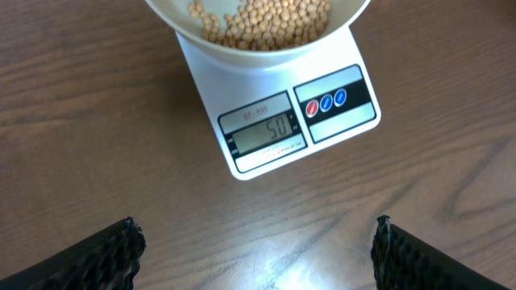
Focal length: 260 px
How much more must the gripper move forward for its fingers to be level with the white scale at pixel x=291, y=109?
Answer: 160 mm
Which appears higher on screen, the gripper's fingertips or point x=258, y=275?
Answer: The gripper's fingertips
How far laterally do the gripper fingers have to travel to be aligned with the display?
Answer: Right 11 mm
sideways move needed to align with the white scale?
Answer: Right 29 mm
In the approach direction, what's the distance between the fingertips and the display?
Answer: 149 mm
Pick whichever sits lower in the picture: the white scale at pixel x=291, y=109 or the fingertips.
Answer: The fingertips
